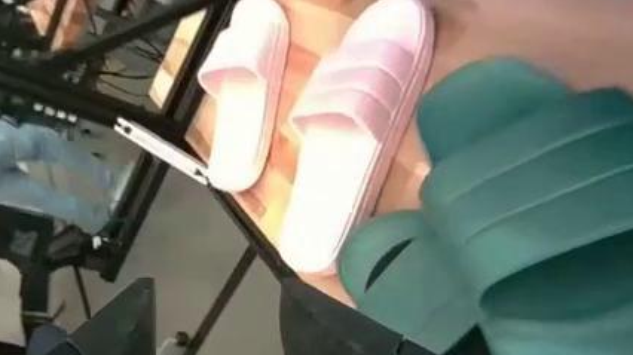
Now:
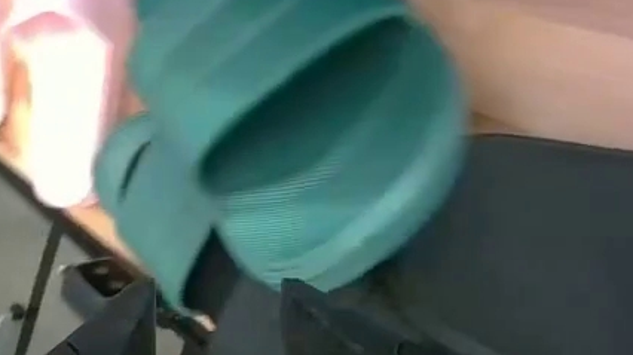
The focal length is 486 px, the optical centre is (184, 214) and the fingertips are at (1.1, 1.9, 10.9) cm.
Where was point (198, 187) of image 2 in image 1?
[473, 302]
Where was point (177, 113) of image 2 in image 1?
[474, 240]
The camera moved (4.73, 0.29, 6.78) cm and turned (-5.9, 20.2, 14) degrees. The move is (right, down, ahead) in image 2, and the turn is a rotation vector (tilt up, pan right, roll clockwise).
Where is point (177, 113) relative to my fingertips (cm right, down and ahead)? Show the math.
Match in image 1: (474, 240)
Lens distortion: small
With the camera's turn undone = (474, 240) rotated by (5.9, -20.2, -14) degrees = (270, 147)
Shift in x = 270 − 177 = 93 px
Pixels from centre = 270 − 184 = 86 px
Depth = (focal length × move right − pixels from centre × move ahead) / shift = (486 × 4.73 − 86 × 6.78) / 93 = (2298.78 − 583.08) / 93 = 1715.7 / 93 = 18.4 cm
Right of the camera = (x − centre x) × depth / focal length = (177 − 184) × 18.4 / 486 = -0.3 cm
Down from the camera = (y − centre y) × depth / focal length = (113 − 214) × 18.4 / 486 = -3.8 cm
From the fingertips = (right, down, depth) − fingertips = (-0.3, -3.8, 18.4) − (1.1, 1.9, 10.9) = (-1.4, -5.7, 7.5) cm
Between the fingers? no
